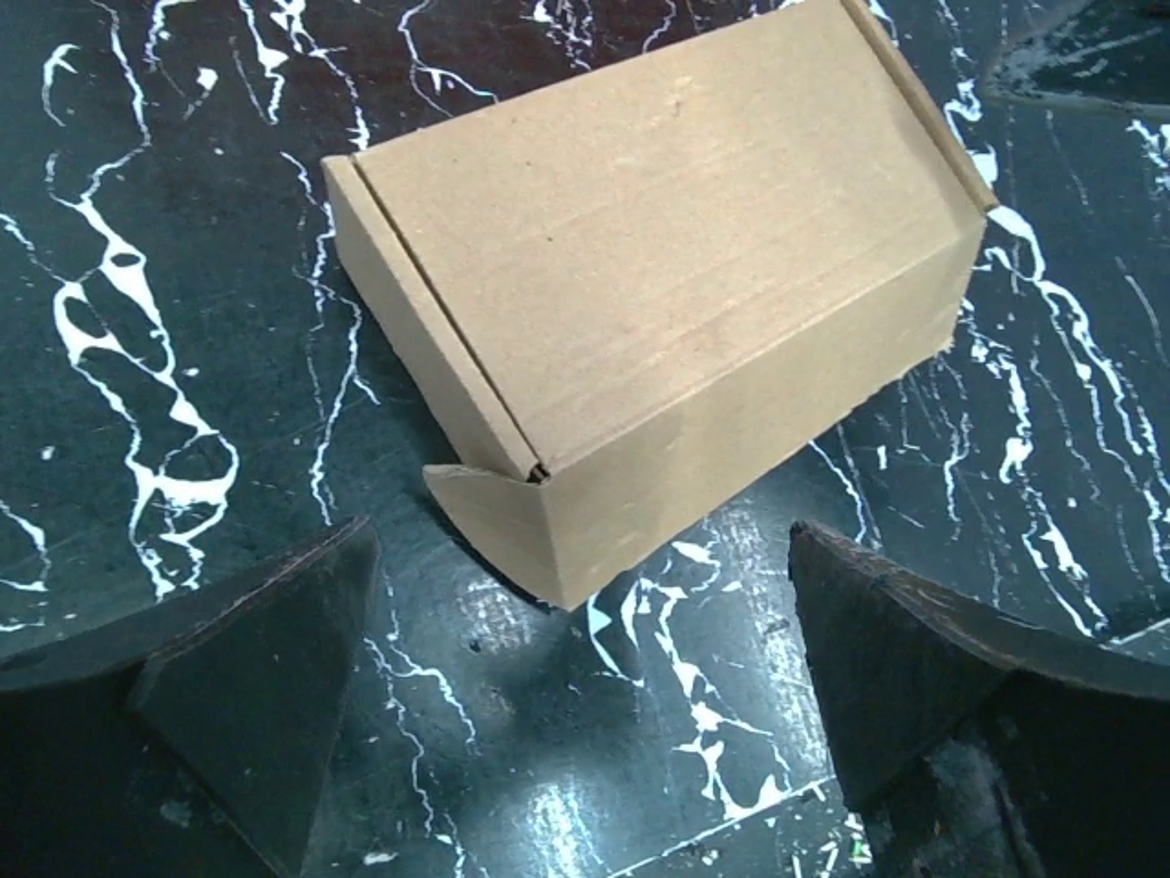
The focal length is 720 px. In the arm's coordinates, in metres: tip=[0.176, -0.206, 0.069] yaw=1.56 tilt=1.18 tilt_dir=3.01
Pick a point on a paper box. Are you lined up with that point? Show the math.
Paper box: pixel (659, 275)
Going straight down, the gripper lands at: (544, 557)
Error right in the image ≈ 0.023 m
Error up in the image ≈ 0.071 m
Image right, in the arm's axes = (cos(yaw), sin(yaw)) = (cos(1.56), sin(1.56)) = (0.011, 1.000)
Image up, in the arm's axes = (-sin(yaw), cos(yaw)) = (-1.000, 0.011)
Move = error right × image right + error up × image up = 0.023 × (0.011, 1.000) + 0.071 × (-1.000, 0.011) = (-0.071, 0.024) m
New position = tip + move = (0.176, -0.206) + (-0.071, 0.024) = (0.105, -0.182) m
Distance to move = √((-0.071)² + 0.024²) = 0.075 m
Lined up (within 0.02 m)? 0.075 ≥ 0.02, so no
